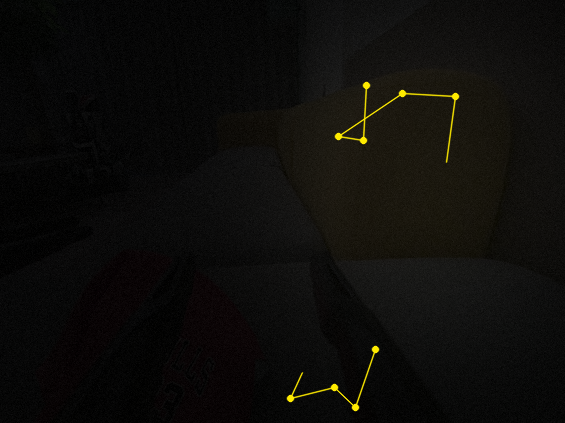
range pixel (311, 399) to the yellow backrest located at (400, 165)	43.4 cm
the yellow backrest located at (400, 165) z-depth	55.7 cm
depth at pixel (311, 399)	25.1 cm
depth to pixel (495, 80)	60.4 cm
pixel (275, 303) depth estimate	37.8 cm
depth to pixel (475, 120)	53.2 cm
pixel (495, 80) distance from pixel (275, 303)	60.7 cm
